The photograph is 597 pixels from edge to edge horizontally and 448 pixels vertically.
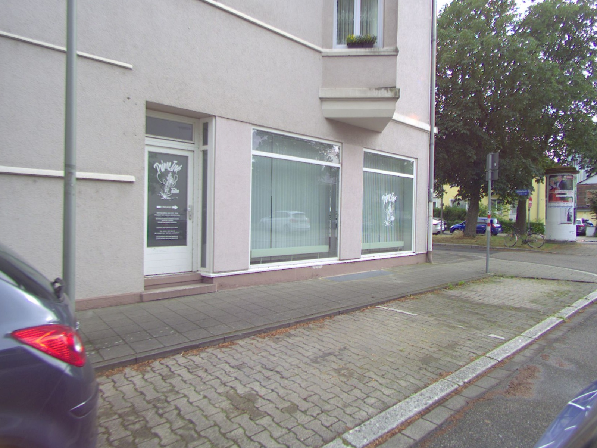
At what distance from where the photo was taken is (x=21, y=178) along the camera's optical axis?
178 inches

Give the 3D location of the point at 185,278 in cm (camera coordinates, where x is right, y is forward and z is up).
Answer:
(-194, 628, -89)

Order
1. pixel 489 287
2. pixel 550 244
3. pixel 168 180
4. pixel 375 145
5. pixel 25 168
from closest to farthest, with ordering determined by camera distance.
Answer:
pixel 25 168, pixel 168 180, pixel 489 287, pixel 375 145, pixel 550 244

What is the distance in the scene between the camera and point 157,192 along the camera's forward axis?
608cm

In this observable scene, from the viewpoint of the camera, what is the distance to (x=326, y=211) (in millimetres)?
8847

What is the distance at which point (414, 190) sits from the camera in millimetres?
10825

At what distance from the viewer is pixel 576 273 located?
9948 mm

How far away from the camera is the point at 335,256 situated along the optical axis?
28.1 ft

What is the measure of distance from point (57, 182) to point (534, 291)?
27.9 feet

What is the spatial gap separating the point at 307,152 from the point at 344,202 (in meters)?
1.41

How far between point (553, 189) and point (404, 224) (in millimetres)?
14758

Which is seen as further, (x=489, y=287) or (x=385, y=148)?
(x=385, y=148)

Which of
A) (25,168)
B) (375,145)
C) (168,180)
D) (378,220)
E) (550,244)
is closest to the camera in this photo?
(25,168)

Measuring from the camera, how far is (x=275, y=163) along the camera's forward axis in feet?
25.4

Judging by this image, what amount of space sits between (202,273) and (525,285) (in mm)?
6889

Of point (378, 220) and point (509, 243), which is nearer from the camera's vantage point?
point (378, 220)

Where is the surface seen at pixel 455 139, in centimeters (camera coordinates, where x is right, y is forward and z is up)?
(764, 1838, 394)

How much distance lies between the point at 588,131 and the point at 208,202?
1042 inches

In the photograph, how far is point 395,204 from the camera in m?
10.8

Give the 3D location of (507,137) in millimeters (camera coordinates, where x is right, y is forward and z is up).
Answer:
(11780, 21461, 4696)

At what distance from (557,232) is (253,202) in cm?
2019

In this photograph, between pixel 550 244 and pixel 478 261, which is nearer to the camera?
pixel 478 261

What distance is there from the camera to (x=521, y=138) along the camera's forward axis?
22.6 meters
